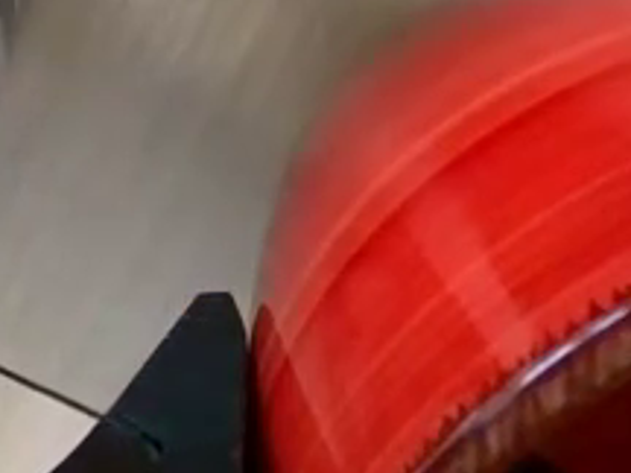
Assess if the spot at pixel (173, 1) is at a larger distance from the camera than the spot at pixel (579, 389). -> Yes
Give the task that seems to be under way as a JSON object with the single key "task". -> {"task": "handling a rounded red object"}
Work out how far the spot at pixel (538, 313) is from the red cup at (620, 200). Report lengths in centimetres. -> Around 1.1 centimetres
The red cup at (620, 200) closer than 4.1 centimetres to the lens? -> No
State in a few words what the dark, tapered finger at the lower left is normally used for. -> Gripping and holding things
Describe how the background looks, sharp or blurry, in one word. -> Blurry
